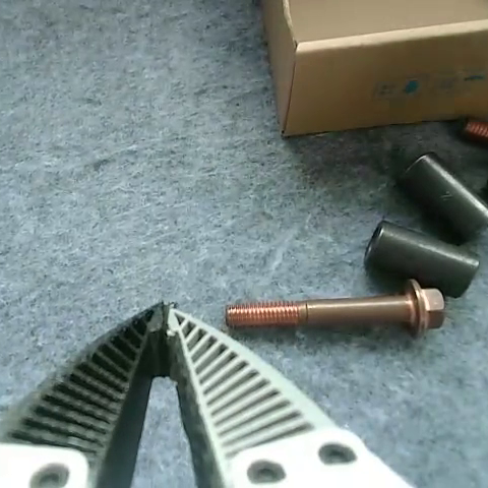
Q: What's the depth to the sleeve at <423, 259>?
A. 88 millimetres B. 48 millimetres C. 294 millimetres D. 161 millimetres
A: D
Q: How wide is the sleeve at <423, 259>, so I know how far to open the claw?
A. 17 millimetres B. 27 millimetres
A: A
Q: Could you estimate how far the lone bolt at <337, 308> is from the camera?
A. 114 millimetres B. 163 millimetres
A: B
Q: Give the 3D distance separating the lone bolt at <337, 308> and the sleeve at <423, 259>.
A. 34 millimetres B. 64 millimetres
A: A
